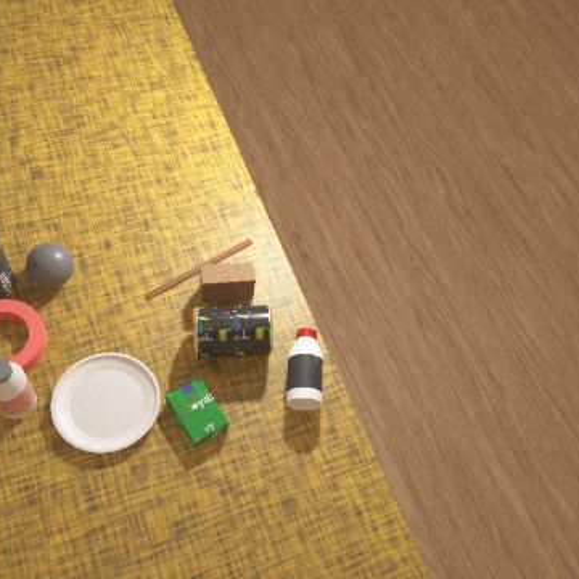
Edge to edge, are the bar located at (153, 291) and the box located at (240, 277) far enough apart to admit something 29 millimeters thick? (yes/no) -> No.
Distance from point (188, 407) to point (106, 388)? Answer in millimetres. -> 121
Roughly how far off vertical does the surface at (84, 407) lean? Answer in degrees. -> 90
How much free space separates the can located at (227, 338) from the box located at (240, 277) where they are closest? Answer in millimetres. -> 31
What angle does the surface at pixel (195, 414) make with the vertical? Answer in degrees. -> 90
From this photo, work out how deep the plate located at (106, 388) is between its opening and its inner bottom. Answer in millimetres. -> 11
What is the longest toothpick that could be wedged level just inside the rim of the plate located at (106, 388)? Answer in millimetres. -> 135
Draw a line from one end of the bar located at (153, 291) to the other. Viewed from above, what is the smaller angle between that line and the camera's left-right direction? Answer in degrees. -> 36
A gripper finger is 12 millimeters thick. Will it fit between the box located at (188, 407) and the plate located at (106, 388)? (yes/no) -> No.
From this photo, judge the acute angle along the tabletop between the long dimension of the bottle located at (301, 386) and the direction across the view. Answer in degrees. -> 88
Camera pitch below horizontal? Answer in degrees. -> 60
